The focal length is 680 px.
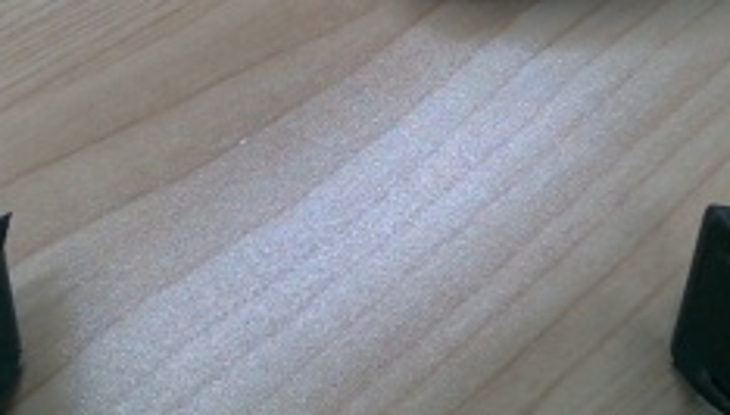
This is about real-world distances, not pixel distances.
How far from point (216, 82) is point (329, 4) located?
0.03 meters

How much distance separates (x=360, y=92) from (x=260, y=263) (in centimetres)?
3.5

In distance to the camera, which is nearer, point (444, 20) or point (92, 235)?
point (92, 235)

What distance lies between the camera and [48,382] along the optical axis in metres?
0.09

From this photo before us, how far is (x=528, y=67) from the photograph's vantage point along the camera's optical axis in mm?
120

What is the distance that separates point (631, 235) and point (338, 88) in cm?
5.2

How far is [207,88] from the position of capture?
112mm

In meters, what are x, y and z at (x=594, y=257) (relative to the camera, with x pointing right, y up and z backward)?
(0.034, -0.008, -0.106)

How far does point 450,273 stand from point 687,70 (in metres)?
0.06

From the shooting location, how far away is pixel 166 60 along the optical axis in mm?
114

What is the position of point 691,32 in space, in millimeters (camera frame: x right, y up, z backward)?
(57, 31, -127)

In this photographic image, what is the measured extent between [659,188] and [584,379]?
3.5 cm

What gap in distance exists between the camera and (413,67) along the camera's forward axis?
4.65 inches

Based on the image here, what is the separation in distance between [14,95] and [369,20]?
6.2cm

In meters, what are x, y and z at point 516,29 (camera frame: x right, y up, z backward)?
(0.026, 0.031, -0.124)

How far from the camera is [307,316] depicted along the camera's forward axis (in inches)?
3.84

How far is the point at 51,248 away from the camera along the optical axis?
0.10 metres

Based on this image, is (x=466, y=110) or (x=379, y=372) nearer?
(x=379, y=372)

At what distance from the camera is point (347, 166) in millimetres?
109

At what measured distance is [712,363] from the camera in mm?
84
